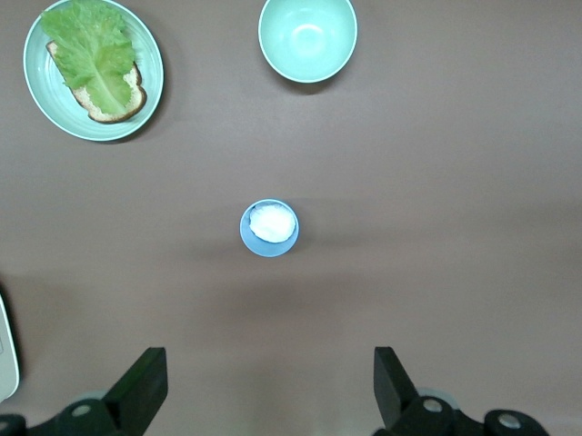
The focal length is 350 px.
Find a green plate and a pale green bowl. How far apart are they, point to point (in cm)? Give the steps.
Green plate: at (53, 97), depth ≈ 53.7 cm
Pale green bowl: at (307, 36), depth ≈ 52.7 cm
Difference across the image ≈ 40.1 cm
Depth difference = 53.7 − 52.7 = 1.0 cm
Distance = √(difference across the image² + depth difference²) = √(40.1² + 1.0²) = 40.1 cm
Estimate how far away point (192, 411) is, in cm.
64.8
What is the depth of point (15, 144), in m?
0.555
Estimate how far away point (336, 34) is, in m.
0.521
